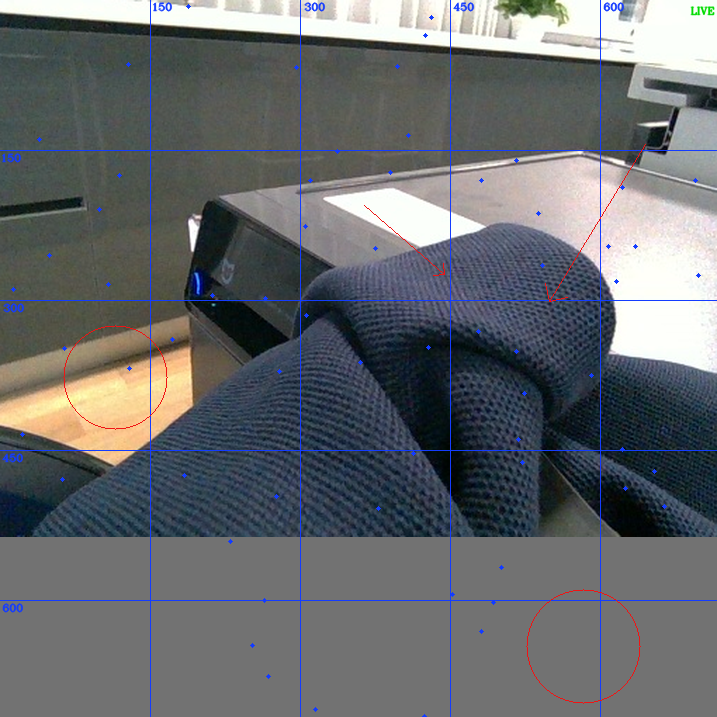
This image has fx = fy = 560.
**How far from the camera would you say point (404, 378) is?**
Around 7.2 centimeters.

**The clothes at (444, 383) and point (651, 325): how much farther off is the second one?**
Around 21.5 centimeters.

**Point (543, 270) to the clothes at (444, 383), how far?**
Around 2.2 centimeters.

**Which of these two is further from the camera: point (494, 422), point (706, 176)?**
Point (706, 176).

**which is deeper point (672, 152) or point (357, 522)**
Point (672, 152).

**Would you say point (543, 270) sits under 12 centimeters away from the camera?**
Yes.

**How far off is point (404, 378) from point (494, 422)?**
Around 1.2 centimeters.

